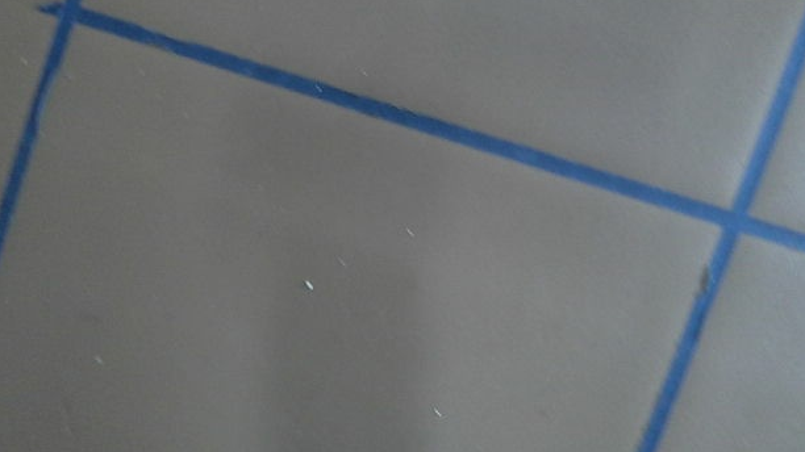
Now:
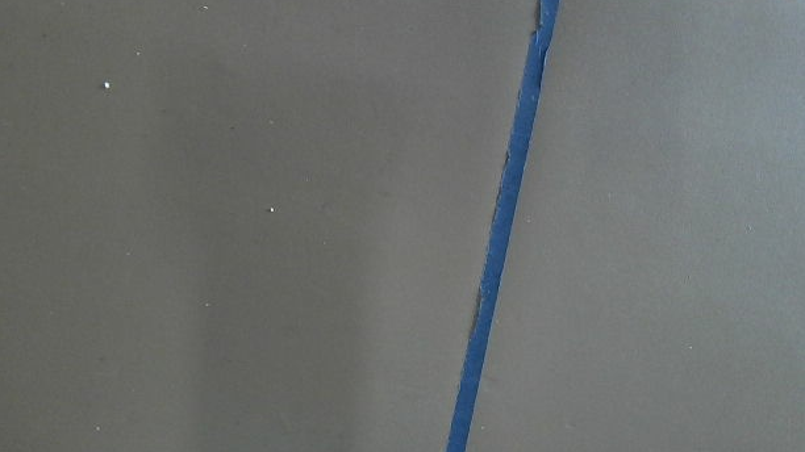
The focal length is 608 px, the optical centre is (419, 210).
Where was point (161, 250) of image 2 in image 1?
[332, 433]
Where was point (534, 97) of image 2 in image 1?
[691, 351]
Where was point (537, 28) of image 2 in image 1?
[702, 292]
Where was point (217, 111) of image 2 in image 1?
[405, 319]
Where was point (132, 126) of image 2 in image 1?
[326, 321]
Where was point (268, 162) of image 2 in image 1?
[443, 371]
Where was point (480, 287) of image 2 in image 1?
out of view
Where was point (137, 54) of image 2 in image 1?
[342, 260]
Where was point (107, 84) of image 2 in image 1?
[310, 282]
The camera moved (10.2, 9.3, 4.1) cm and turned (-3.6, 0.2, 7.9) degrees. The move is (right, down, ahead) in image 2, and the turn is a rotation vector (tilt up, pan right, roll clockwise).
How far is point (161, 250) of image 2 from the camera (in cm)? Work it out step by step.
Match in image 1: (332, 433)
Lens distortion: small
Corrected for the turn = (332, 433) rotated by (3.6, -0.2, -7.9) degrees = (360, 400)
Disparity in x = 360 − 161 = 199 px
Pixels from centre = 360 − 419 = -59 px
Depth = (focal length × move right − pixels from centre × move ahead) ÷ disparity = (608 × 10.2 − (-59) × 4.1) ÷ 199 = (6201.6 − (-241.9)) ÷ 199 = 6443.5 ÷ 199 = 32.4 cm
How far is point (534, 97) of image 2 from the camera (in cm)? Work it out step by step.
Match in image 1: (691, 351)
Lens distortion: small
Corrected for the turn = (691, 351) rotated by (3.6, -0.2, -7.9) degrees = (700, 273)
Disparity in y = 273 − 97 = 176 px
Pixels from centre = 273 − 210 = 63 px
Depth = (focal length × move down − pixels from centre × move ahead) ÷ disparity = (608 × 9.3 − 63 × 4.1) ÷ 176 = (5654.4 − 258.3) ÷ 176 = 5396.1 ÷ 176 = 30.7 cm
